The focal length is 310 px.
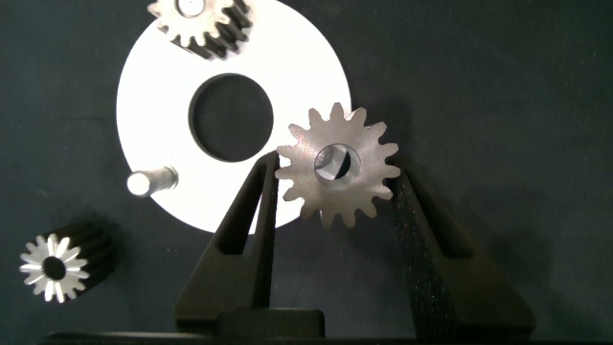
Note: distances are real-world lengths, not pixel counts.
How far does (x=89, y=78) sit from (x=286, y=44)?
0.12m

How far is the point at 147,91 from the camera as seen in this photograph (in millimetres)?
180

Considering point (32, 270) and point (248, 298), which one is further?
point (32, 270)

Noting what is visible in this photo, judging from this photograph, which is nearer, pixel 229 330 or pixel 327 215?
pixel 229 330

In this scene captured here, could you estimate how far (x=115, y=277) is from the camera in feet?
0.67

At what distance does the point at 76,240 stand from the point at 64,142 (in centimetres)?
6.3

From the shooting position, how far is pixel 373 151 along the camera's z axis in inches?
4.13

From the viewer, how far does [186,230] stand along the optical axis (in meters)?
0.20

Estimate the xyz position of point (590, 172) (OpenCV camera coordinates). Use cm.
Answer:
(16.1, 0.0, 17.4)

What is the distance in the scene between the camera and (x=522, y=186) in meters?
0.18

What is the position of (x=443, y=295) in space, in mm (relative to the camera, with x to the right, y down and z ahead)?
(32, 28, 71)

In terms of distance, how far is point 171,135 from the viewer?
0.598 feet

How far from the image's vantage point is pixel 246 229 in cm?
9.4

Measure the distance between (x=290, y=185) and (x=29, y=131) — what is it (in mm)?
173

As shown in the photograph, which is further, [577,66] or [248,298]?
[577,66]

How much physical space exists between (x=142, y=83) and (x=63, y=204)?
97mm

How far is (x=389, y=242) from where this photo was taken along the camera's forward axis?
187mm

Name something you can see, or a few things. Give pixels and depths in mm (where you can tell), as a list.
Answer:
- white carrier disc (158, 105): 181 mm
- silvery planetary gear (338, 165)
